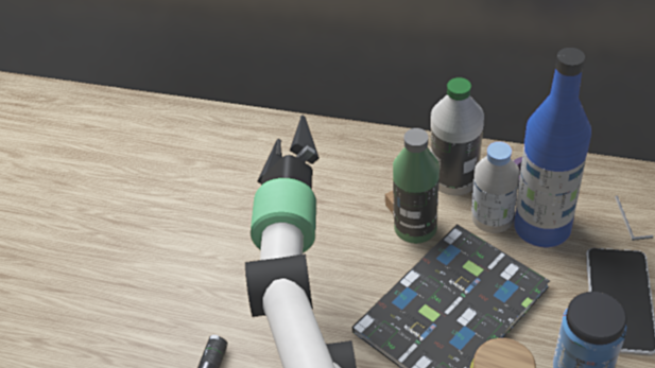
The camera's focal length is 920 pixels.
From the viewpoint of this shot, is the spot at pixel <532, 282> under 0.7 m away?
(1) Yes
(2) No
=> (2) No
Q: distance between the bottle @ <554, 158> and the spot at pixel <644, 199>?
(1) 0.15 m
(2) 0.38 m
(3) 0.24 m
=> (3) 0.24 m
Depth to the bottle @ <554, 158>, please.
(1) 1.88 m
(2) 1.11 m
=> (2) 1.11 m
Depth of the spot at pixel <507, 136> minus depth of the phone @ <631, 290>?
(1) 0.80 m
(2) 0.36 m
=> (2) 0.36 m
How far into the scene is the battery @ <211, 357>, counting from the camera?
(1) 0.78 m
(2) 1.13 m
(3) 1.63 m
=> (2) 1.13 m
